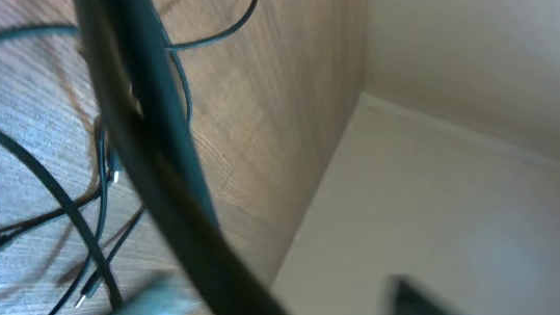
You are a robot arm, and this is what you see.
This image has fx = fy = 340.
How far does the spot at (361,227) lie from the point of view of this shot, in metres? 0.751 m.
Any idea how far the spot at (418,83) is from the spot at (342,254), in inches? 15.9 in.
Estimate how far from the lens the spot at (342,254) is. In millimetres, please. 742 mm.
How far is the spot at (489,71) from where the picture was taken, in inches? 22.9 in.
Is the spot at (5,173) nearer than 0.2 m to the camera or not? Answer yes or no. Yes.
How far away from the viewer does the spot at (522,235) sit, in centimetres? 67.9 cm.
